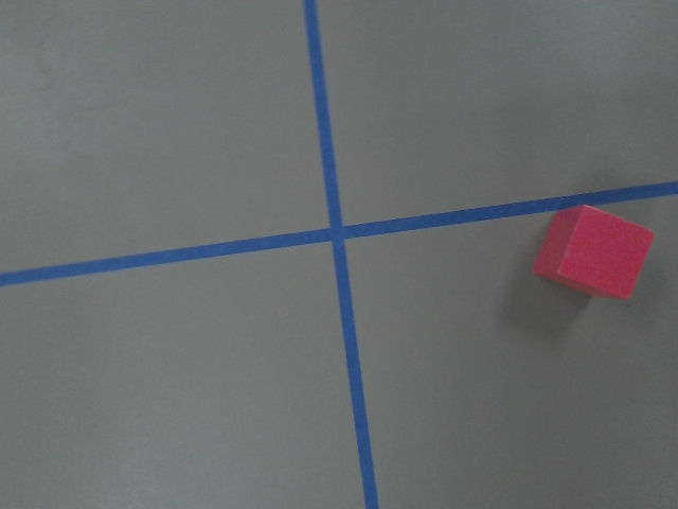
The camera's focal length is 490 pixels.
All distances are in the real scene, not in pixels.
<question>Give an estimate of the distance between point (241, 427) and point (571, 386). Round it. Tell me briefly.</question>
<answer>The distance separating point (241, 427) and point (571, 386) is roughly 26 centimetres.</answer>
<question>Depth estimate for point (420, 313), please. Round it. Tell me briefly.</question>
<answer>Along the camera's viewing axis, point (420, 313) is 38 centimetres out.</answer>
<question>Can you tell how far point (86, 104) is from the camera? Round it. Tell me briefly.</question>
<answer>Point (86, 104) lies at roughly 39 centimetres from the camera.</answer>
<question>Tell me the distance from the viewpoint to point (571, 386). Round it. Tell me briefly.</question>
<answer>The distance from the camera to point (571, 386) is 38 centimetres.</answer>
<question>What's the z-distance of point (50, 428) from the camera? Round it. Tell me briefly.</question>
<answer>Point (50, 428) lies at roughly 39 centimetres from the camera.</answer>
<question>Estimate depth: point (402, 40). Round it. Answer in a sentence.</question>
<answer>From where the picture was taken, point (402, 40) is about 38 centimetres away.</answer>
